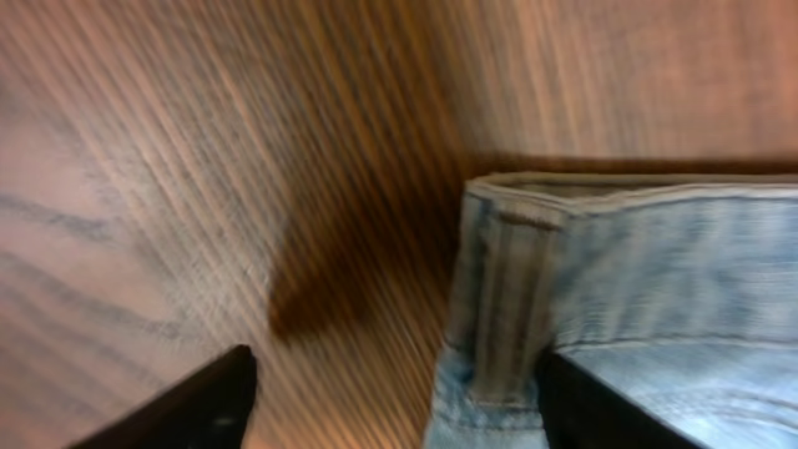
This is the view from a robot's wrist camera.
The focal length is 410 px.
move needed by the fingertips to reach the denim @ (627, 268), gripper frame
Answer:
2.1 in right, then 0.9 in up, then 0.4 in forward
